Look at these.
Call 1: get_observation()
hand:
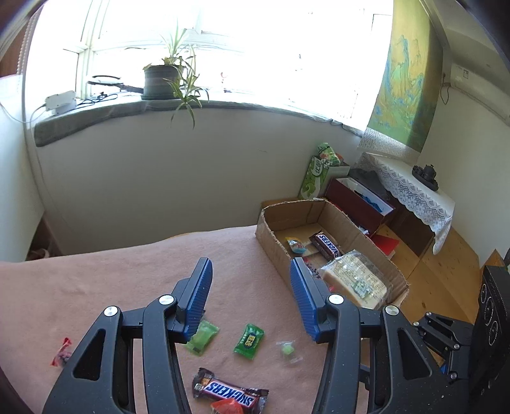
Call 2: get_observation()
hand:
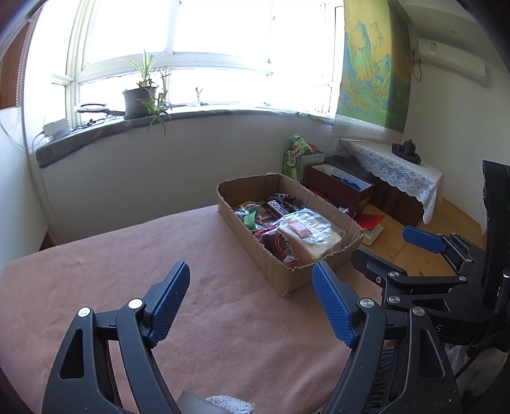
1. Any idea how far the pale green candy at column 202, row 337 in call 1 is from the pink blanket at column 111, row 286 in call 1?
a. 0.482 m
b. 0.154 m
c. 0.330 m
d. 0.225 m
b. 0.154 m
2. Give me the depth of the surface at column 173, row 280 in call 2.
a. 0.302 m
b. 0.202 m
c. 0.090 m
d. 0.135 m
c. 0.090 m
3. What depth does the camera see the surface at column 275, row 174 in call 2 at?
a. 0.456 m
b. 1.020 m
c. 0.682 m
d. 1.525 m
a. 0.456 m
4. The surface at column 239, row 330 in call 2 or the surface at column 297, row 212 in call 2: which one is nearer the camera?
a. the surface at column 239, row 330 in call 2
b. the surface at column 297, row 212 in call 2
a. the surface at column 239, row 330 in call 2
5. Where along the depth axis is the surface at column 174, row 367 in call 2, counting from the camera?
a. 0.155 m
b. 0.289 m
a. 0.155 m
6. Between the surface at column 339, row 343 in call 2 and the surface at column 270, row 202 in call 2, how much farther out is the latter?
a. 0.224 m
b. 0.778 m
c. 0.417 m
a. 0.224 m
